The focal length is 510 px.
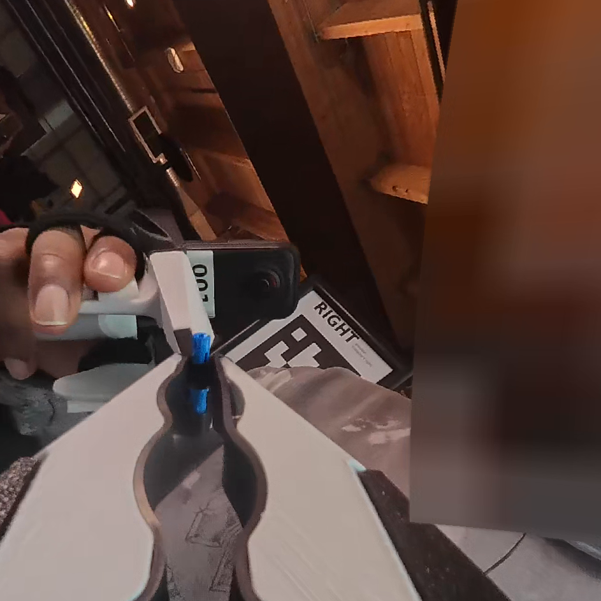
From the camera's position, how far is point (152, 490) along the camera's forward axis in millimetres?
92

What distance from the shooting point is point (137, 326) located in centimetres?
24.7

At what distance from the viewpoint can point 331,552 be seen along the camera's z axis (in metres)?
0.074

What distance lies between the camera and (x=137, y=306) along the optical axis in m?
0.185

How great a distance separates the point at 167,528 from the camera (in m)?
0.341

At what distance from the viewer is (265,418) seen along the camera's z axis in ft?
0.350

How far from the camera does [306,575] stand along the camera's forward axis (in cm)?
6.9
